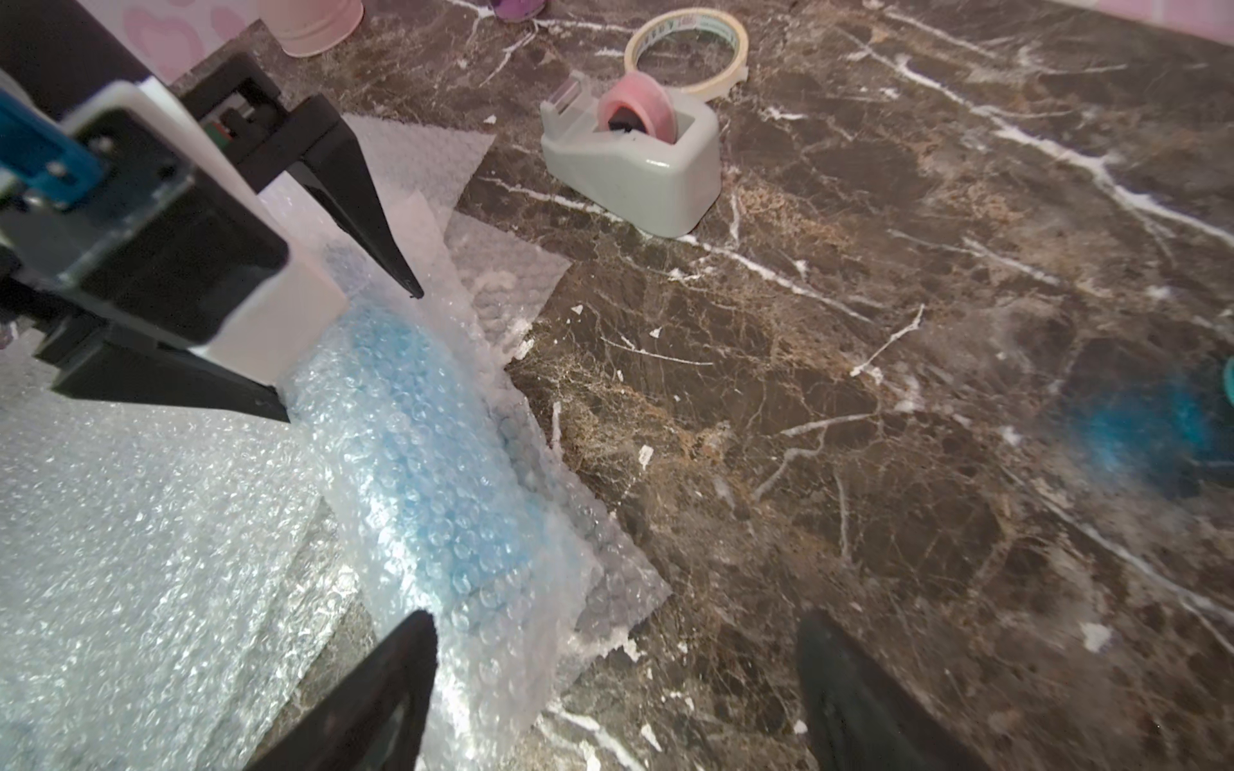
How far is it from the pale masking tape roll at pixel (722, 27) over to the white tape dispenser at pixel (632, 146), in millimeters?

About 179 mm.

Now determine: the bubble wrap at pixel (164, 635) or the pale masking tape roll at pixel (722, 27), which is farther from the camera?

Farther: the pale masking tape roll

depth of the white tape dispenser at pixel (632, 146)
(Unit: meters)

The white tape dispenser at pixel (632, 146) sits about 0.238 m away.

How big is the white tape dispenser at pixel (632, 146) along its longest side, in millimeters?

About 120 mm.

